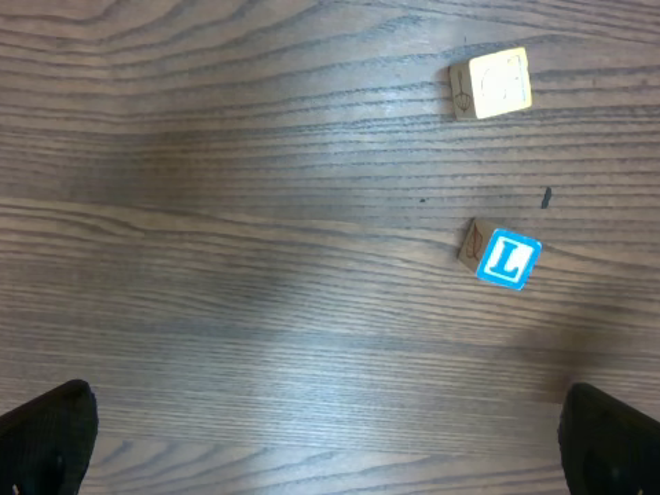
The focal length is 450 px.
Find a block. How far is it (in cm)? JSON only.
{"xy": [490, 80], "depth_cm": 22.4}
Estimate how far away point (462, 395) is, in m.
0.310
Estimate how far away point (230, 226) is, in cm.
26.7
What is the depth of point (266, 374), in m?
0.295
